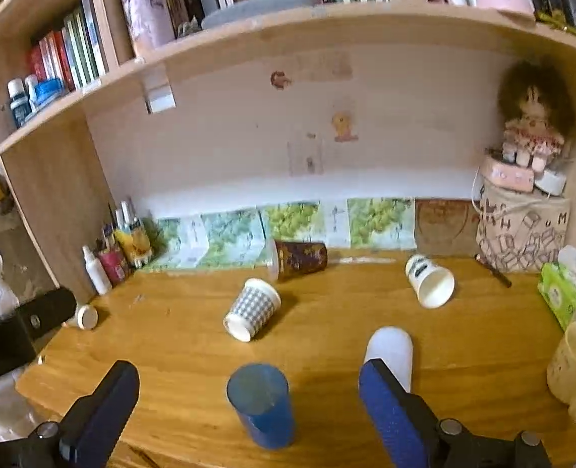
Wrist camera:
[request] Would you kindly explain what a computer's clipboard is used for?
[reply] It temporarily holds copied or cut content so that it can be pasted elsewhere.
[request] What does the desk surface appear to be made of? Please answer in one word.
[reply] Wood
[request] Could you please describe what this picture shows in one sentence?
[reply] A robot's dark gripper is held over a wooden desk with several cups lying or standing on it, with a shelf of books above and a doll sitting off to the right.
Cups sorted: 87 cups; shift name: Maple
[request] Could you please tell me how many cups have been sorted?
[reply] 87 cups
[request] Give an estimate of the distance between the dark printed cup at (299, 258) and the point at (252, 309). I need it in cm. Answer in JSON.
[reply] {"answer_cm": 15.8}
[request] The spot at (272, 274) or the spot at (421, 360): which one is nearer the camera? Answer in JSON.
[reply] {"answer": "spot at (421, 360)"}
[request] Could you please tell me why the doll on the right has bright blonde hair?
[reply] The doll's hair is actually dark brown, not blonde.
